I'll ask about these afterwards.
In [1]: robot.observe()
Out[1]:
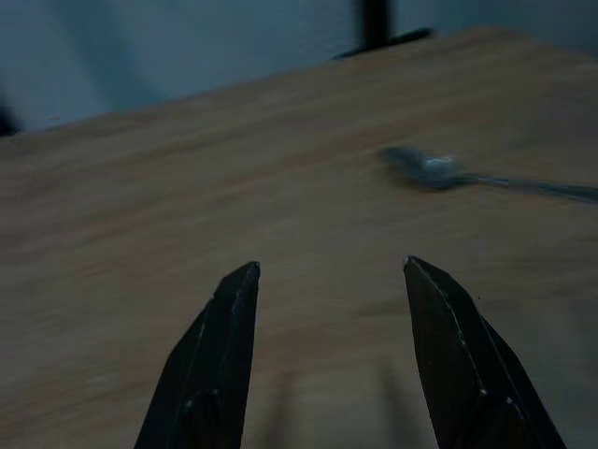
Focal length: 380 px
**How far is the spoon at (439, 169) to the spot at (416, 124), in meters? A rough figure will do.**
The distance from the spoon at (439, 169) to the spot at (416, 124) is 0.10 m.

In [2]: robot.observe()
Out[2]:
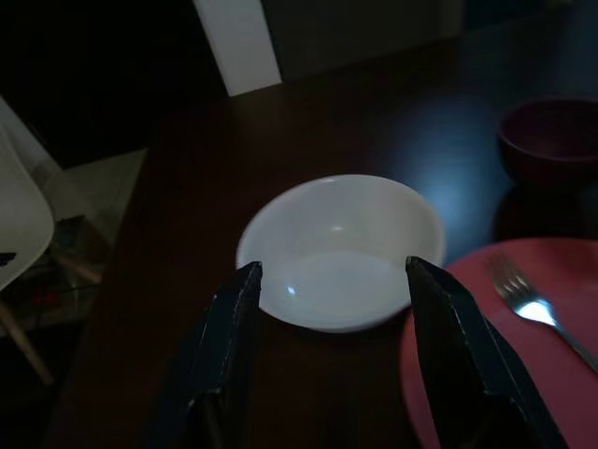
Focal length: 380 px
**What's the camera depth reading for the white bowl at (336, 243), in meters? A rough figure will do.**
The white bowl at (336, 243) lies at roughly 0.34 m from the camera.

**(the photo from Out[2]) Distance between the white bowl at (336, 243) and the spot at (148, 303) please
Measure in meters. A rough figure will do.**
The segment joining the white bowl at (336, 243) and the spot at (148, 303) has a length of 0.18 m.

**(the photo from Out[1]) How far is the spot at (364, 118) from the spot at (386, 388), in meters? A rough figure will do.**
The spot at (364, 118) and the spot at (386, 388) sit about 0.28 m from each other.

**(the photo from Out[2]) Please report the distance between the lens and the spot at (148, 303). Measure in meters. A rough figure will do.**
Judging by eye, the spot at (148, 303) is 0.34 m from the camera.

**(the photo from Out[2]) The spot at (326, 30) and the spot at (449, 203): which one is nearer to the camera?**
Between the spot at (449, 203) and the spot at (326, 30), the nearer to the camera turns out to be the spot at (449, 203).

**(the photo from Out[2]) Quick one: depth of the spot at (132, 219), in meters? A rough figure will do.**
The distance between the lens and the spot at (132, 219) is 0.44 m.

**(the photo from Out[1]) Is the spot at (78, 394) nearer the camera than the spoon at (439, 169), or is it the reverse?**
Comparing the spot at (78, 394) with the spoon at (439, 169), the nearer to the camera is the spot at (78, 394).

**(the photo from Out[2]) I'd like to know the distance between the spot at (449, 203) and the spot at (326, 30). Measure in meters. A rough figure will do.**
Straight-line distance, the spot at (449, 203) to the spot at (326, 30): 0.70 m.

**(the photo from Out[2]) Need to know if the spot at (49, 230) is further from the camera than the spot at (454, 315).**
yep

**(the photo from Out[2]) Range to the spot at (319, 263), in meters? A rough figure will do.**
Along the camera's viewing axis, the spot at (319, 263) is 0.33 m out.

